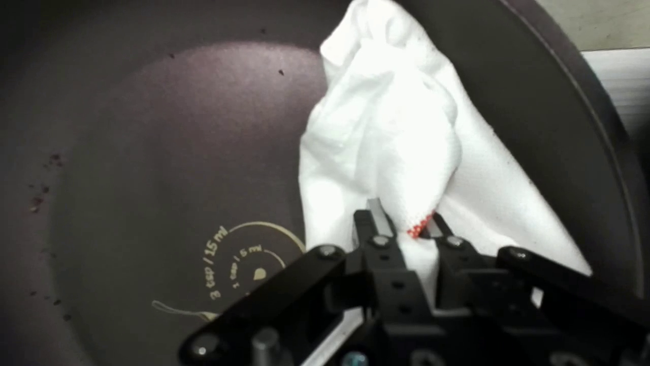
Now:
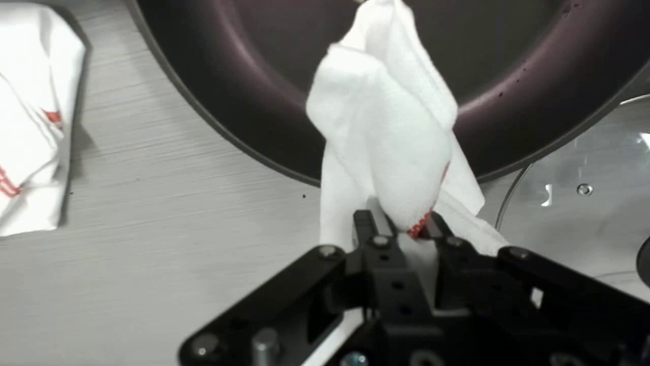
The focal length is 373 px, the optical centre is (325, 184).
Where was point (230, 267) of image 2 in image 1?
out of view
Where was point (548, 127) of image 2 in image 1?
out of view
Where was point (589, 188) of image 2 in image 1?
out of view
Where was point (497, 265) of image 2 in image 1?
on the gripper
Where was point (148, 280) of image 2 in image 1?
out of view
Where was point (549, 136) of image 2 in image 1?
out of view
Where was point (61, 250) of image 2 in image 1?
out of view
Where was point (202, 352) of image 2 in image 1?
on the gripper
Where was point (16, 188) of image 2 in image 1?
out of view
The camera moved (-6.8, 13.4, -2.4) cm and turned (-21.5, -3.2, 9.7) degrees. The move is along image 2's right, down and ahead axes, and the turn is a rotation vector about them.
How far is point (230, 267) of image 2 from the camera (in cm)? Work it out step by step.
Match in image 1: out of view, so can't triangulate
Depth by eye ≈ 39.4 cm
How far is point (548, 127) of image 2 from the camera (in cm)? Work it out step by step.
Match in image 1: out of view, so can't triangulate
Depth by eye ≈ 24.0 cm
